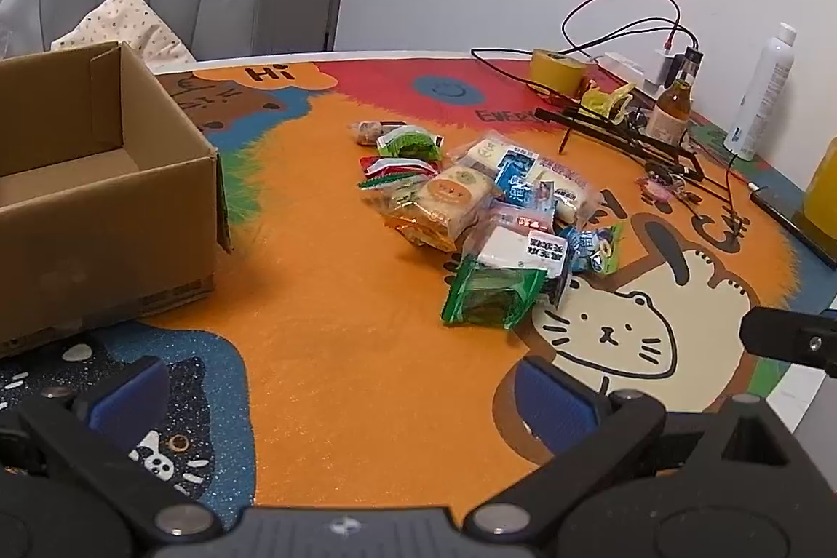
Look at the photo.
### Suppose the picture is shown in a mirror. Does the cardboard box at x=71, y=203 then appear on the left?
No

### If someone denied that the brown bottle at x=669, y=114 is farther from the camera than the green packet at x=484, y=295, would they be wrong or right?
Wrong

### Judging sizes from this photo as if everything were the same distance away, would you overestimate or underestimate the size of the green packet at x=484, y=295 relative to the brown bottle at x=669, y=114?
Overestimate

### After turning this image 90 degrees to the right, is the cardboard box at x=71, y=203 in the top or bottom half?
Top

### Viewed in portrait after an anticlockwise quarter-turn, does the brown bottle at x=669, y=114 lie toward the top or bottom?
Top

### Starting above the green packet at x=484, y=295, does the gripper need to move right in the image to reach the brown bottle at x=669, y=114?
Yes

